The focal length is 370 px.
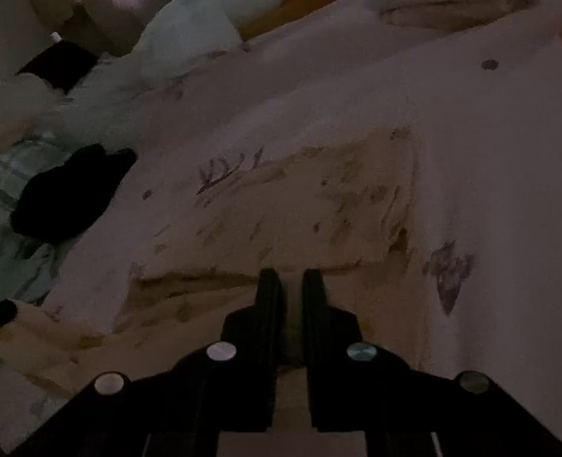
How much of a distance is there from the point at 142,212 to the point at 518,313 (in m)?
0.565

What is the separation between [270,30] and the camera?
674 millimetres

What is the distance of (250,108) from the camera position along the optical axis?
0.634m

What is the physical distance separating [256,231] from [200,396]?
1.007 feet

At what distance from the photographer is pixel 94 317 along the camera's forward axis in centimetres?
45.9

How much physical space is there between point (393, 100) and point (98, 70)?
1318mm

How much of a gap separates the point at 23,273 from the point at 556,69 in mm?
946

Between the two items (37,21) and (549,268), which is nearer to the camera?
(549,268)

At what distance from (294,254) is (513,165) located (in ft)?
0.655

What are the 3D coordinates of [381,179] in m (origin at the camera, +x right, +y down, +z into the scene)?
(0.092, -0.044, 0.330)

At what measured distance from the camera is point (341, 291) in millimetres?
270

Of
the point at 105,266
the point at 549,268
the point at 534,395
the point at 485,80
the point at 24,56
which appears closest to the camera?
the point at 534,395

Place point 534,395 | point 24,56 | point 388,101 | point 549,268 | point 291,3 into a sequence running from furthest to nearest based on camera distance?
point 24,56 → point 291,3 → point 388,101 → point 549,268 → point 534,395

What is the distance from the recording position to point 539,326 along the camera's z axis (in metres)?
0.174

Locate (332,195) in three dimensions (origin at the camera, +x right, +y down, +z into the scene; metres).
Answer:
(0.049, -0.031, 0.355)

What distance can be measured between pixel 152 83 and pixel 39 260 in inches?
19.38

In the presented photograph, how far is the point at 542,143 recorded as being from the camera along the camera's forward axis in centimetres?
24.9

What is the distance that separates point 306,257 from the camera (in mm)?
307

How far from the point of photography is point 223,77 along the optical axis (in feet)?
2.287

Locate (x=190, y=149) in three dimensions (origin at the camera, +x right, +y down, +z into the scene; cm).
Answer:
(-16.9, -14.6, 67.3)

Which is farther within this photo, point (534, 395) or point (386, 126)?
point (386, 126)

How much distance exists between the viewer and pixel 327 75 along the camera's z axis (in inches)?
21.32

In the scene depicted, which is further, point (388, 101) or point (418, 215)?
point (388, 101)
